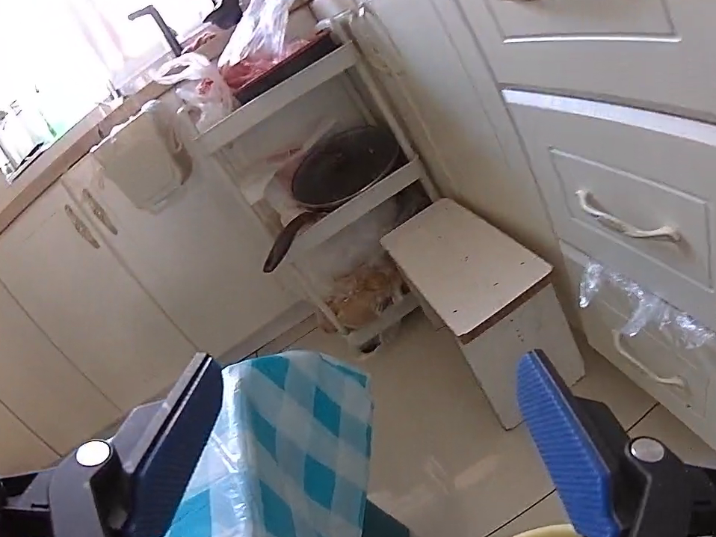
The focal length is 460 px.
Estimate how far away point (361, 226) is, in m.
1.019
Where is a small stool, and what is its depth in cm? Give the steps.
Pixel: (471, 275)
Edge pixels: (451, 330), (549, 264)
Apparent size = sqrt((549 - 451)**2 + (330 - 264)**2) = 118 px
Actual size ~ 17.1 cm
Distance from the camera = focal length * actual size / apparent size = 460 * 17.1 / 118 = 66.7 cm
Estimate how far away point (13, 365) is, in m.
1.069
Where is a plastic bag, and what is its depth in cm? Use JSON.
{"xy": [259, 35], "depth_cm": 85.4}
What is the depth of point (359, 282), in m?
1.042
